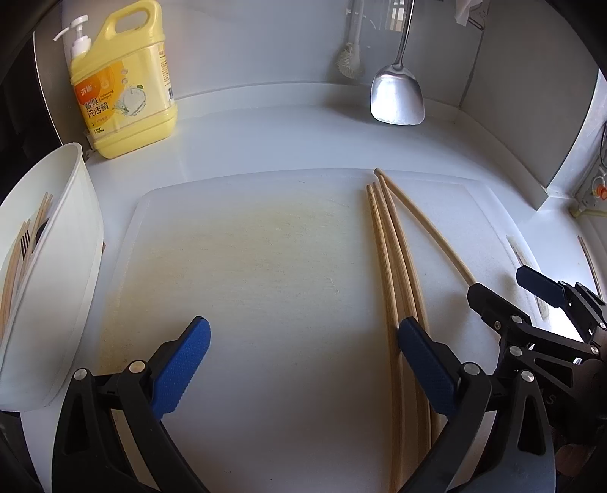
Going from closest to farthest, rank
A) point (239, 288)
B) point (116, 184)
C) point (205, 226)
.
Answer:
point (239, 288) → point (205, 226) → point (116, 184)

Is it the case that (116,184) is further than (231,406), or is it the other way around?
(116,184)

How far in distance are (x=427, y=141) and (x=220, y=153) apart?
286 millimetres

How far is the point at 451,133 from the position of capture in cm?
32.6

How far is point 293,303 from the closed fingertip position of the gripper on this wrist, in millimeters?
10

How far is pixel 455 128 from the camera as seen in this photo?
1.144 ft

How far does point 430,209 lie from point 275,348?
0.164 m

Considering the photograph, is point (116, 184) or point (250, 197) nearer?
point (250, 197)

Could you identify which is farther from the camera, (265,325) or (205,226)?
(205,226)

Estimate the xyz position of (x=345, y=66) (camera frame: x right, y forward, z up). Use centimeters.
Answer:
(6.4, 26.6, 28.6)

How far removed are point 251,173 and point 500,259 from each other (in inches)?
9.35

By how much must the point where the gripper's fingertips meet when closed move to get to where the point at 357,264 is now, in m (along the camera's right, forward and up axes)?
(0.034, 0.012, 0.028)

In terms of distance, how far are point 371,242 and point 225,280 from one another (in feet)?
0.319

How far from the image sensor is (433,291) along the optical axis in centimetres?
13.4

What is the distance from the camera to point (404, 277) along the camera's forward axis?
0.440ft

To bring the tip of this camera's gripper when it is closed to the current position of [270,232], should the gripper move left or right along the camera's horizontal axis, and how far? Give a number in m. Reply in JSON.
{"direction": "left", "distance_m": 0.021}

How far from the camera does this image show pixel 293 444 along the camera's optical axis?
84 millimetres

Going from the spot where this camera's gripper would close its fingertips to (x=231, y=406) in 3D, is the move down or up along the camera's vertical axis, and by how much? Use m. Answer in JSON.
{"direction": "down", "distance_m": 0.041}

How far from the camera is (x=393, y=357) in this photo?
0.109m

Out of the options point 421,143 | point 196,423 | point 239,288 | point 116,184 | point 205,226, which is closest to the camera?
point 196,423

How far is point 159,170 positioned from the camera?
8.29 inches

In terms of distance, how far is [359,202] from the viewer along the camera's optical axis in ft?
0.569

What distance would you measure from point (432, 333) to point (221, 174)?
0.215m

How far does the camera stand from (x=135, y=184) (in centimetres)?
19.8

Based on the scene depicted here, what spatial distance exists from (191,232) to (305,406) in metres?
0.132

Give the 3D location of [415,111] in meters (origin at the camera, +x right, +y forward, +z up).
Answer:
(0.168, 0.272, 0.214)

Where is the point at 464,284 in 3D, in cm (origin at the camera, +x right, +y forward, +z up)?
(11.6, 13.8, -2.2)
